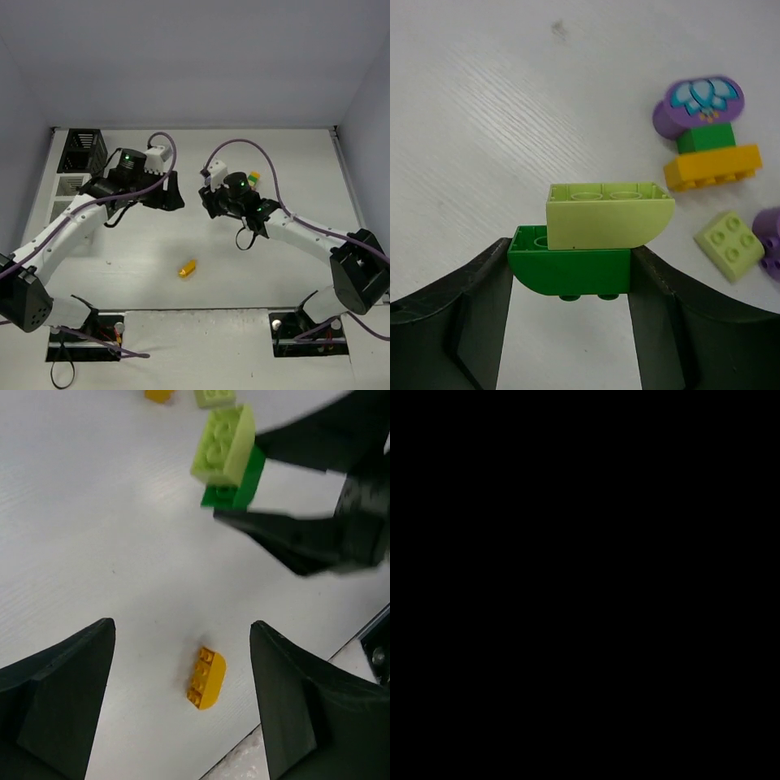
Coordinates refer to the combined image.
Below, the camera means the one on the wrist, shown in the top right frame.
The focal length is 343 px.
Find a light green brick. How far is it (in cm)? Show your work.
Pixel: (608, 216)
Edges: (546, 217), (671, 215)
Size in pixels = √((671 − 546)² + (217 − 215)²) = 125 px
Real size ≈ 4.7 cm
Depth = focal length × real size ÷ size in pixels = 343 × 4.7 ÷ 125 = 12.9 cm
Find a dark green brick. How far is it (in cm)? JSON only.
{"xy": [569, 270], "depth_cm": 13.3}
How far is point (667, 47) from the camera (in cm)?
29.4
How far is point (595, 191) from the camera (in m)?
0.150
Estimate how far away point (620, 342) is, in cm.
25.5
